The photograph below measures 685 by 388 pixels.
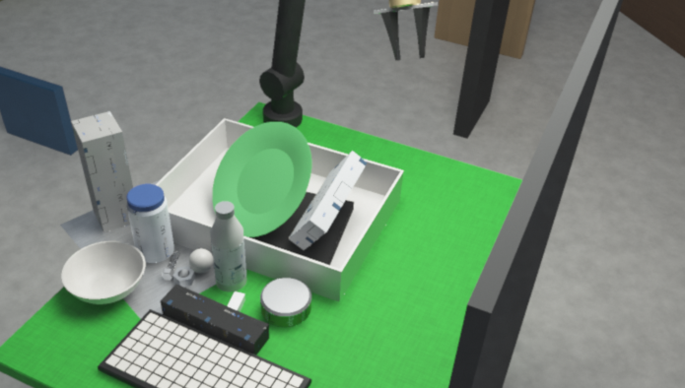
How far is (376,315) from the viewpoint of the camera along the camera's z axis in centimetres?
119.9

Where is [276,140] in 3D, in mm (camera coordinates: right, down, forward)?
(-124, -101, 1347)

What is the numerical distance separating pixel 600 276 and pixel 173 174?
1.50 metres

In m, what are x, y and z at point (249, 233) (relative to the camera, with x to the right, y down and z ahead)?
(-0.168, 0.072, 1.290)

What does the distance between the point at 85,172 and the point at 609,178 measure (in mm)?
2021

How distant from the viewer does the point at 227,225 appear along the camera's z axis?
3.750 ft

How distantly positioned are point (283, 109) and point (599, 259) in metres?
1.30

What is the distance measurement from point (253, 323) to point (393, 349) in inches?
8.98

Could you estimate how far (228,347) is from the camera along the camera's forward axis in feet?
3.66

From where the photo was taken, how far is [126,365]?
1.08 meters

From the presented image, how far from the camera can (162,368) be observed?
3.542 feet

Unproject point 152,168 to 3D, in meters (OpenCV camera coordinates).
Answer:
(-0.699, -0.092, 2.624)

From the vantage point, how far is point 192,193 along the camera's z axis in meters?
1.42

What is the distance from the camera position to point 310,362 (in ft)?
3.67

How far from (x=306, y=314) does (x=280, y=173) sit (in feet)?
0.93

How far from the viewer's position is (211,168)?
58.38 inches

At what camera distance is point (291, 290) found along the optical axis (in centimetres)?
118.9
